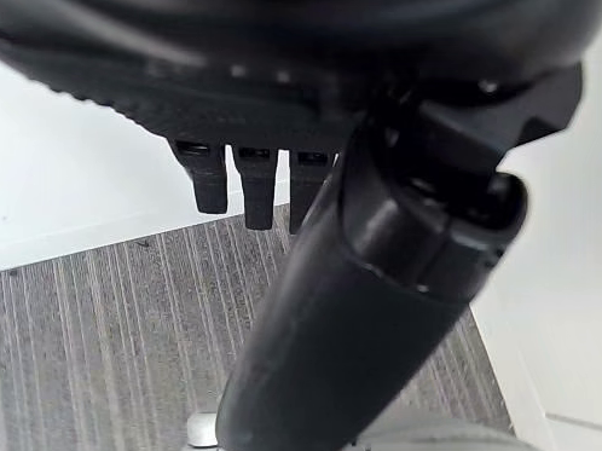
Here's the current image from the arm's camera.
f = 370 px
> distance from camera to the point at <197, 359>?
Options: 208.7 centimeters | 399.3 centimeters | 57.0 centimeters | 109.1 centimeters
57.0 centimeters
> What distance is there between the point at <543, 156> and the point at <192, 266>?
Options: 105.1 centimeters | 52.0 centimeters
52.0 centimeters
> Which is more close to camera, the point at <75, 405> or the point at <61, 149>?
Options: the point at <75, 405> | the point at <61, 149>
the point at <61, 149>
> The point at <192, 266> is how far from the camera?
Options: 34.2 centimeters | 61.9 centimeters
61.9 centimeters
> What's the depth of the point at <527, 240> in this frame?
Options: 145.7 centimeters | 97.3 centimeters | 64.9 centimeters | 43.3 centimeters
43.3 centimeters
